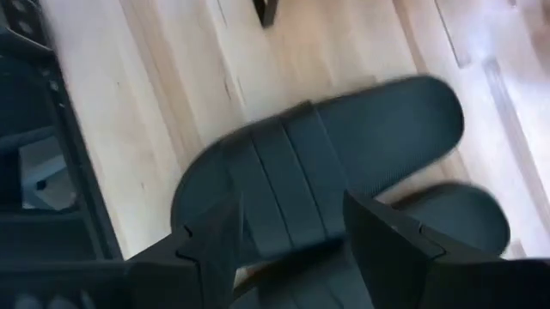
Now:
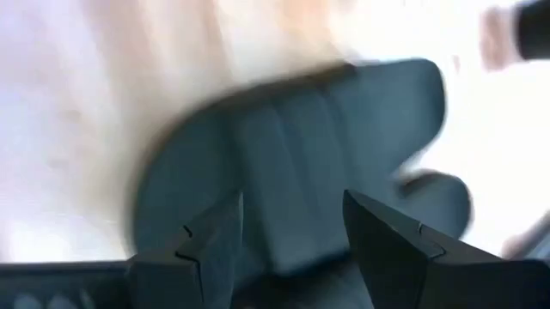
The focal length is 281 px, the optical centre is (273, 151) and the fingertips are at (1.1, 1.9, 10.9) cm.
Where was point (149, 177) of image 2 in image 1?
[183, 188]
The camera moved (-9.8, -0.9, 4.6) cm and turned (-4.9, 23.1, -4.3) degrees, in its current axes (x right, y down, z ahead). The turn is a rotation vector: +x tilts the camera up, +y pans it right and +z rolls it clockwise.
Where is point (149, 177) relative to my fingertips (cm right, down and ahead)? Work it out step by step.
In image 1: (183, 188)
Lens distortion: small
Without the rotation = (183, 188) rotated by (4.9, -23.1, 4.3) degrees = (29, 156)
Shift in x = 29 - 149 = -120 px
Pixels from centre = 29 - 273 = -244 px
Depth = (focal length · move right - pixels from centre · move ahead) / shift = (281 · (-9.8) - (-244) · 4.6) / (-120) = (-2753.8 - (-1122.4)) / (-120) = -1631.4 / (-120) = 13.6 cm
Right of the camera = (x - centre x) · depth / focal length = (149 - 273) · 13.6 / 281 = -6.0 cm
Down from the camera = (y - centre y) · depth / focal length = (177 - 151) · 13.6 / 281 = 1.3 cm
Offset = (right, down, depth) - fingertips = (-6.0, 1.3, 13.6) - (1.1, 1.9, 10.9) = (-7.1, -0.6, 2.7) cm
Between the fingers? no
